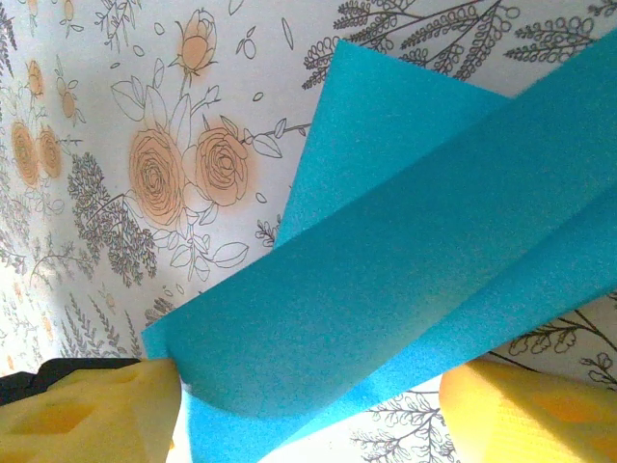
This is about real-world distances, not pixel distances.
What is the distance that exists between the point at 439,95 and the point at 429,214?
25 mm

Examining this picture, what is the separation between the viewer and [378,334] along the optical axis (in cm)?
8.2

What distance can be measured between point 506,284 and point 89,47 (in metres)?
0.184

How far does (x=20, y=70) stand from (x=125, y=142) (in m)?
0.113

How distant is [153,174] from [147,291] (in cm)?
5.9

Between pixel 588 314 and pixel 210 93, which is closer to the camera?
pixel 588 314

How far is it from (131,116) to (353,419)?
0.141m

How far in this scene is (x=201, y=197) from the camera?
13.6 cm

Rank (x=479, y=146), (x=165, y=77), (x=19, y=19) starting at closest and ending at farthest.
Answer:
(x=479, y=146)
(x=165, y=77)
(x=19, y=19)

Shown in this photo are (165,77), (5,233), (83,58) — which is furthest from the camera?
(5,233)

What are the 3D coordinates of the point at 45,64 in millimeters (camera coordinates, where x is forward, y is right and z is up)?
(191, -136, 86)

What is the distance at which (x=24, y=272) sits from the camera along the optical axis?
0.957 ft

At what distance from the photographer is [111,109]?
0.161 meters

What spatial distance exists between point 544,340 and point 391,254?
37mm

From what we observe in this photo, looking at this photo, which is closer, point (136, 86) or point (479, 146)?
point (479, 146)

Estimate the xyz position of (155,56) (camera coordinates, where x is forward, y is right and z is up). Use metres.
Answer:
(0.135, -0.056, 0.063)

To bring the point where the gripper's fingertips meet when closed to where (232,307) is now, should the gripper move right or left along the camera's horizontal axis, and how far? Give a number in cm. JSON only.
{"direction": "left", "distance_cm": 1.9}

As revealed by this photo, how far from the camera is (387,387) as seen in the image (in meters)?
0.093

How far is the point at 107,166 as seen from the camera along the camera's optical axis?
17.3cm

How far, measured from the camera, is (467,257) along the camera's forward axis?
7.1 centimetres

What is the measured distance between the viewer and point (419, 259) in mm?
73

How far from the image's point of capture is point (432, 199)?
0.070 metres

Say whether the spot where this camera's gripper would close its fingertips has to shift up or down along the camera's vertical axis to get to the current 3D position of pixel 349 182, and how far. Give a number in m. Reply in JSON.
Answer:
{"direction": "up", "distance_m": 0.047}

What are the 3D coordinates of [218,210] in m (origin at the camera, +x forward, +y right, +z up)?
(0.132, -0.032, 0.007)

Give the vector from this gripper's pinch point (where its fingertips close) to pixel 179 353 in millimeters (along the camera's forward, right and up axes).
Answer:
(5, -36, 4)

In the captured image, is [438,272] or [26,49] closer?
[438,272]

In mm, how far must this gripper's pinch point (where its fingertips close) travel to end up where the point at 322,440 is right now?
46
